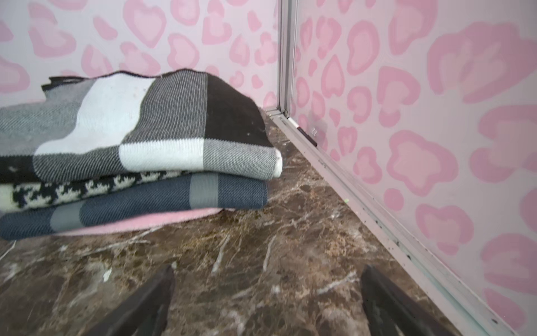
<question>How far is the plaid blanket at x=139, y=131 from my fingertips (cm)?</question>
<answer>19.0 centimetres</answer>
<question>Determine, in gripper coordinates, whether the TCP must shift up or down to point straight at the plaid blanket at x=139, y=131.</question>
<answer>up</answer>
